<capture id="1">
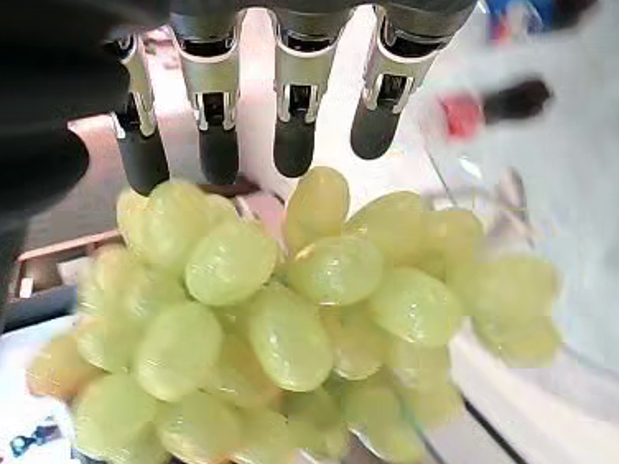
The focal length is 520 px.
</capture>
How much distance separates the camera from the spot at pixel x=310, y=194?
Approximately 6 inches
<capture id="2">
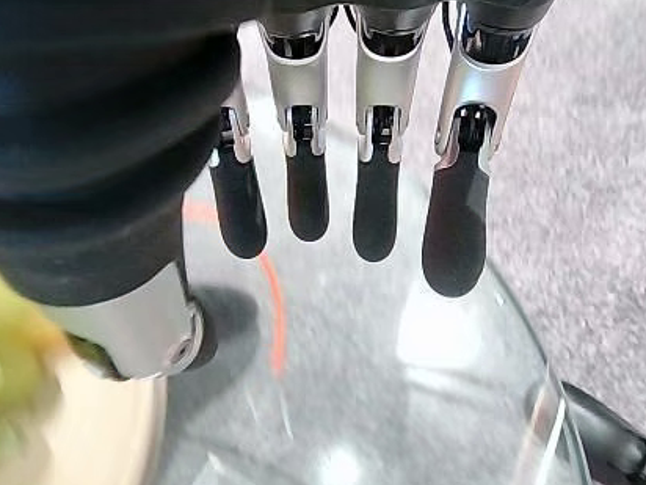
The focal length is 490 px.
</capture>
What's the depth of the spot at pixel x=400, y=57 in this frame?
Approximately 5 inches
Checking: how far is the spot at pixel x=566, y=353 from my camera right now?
Approximately 21 inches
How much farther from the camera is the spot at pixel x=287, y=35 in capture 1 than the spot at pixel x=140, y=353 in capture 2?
2 inches
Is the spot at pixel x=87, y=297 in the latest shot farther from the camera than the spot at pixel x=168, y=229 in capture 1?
No
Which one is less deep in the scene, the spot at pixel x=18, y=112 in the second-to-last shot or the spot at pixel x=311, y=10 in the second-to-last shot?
The spot at pixel x=18, y=112 in the second-to-last shot
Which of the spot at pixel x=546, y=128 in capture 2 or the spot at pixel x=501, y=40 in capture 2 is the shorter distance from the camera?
The spot at pixel x=501, y=40 in capture 2
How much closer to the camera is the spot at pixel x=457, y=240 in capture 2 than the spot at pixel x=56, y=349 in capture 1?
1 inch
